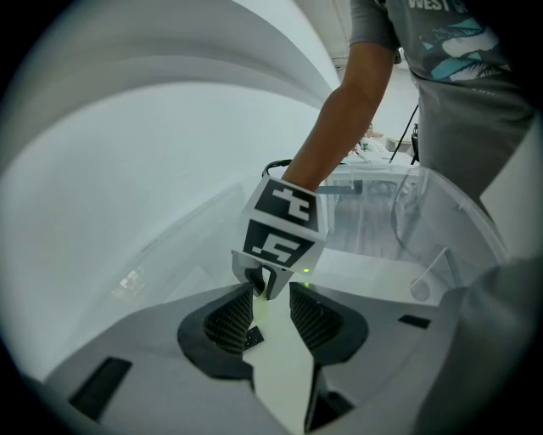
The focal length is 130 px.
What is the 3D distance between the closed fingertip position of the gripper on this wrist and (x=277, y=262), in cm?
1.5

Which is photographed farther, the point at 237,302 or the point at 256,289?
the point at 256,289

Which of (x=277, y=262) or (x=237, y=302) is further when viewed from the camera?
(x=277, y=262)

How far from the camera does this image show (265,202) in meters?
0.094

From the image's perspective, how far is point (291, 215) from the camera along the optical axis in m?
0.092

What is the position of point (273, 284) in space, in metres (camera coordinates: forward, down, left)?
(0.181, 0.099, -0.003)

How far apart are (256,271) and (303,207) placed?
155mm

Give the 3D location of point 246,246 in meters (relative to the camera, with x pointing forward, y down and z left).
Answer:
(0.108, 0.024, 0.022)

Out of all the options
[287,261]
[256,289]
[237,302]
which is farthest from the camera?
[256,289]

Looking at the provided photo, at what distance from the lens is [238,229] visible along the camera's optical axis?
96 mm

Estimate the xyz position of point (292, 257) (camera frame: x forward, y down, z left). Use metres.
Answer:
(0.103, 0.032, -0.017)

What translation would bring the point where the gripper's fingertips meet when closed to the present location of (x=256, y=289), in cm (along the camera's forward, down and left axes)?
(8.7, 6.4, 3.3)

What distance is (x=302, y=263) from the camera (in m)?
0.108

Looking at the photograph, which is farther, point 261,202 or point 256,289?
point 256,289

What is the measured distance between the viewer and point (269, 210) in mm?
89

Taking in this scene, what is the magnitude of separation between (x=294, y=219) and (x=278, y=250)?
29mm

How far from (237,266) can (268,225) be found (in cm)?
12.3

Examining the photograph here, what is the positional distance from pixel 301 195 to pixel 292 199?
1.3 cm

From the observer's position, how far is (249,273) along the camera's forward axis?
0.618 feet

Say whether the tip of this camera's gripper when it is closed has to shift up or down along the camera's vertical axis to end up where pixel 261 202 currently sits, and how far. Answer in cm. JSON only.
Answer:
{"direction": "up", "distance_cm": 6.5}

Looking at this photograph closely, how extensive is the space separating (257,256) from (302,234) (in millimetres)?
50

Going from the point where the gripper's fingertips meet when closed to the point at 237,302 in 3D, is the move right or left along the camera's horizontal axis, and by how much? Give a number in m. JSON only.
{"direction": "left", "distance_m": 0.030}

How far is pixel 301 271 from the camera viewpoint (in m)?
0.117

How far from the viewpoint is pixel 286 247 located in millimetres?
96

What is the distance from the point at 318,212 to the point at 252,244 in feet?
0.198

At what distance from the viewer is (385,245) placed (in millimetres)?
840

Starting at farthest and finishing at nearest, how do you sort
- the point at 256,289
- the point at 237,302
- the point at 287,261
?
the point at 256,289 → the point at 287,261 → the point at 237,302
